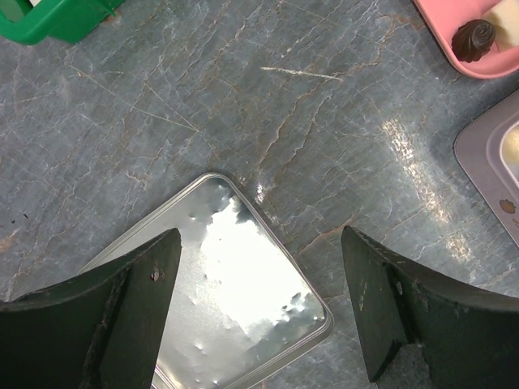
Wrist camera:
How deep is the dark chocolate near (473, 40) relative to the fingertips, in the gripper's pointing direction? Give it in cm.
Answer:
15.5
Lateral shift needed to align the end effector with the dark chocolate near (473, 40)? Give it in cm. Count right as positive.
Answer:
15.6
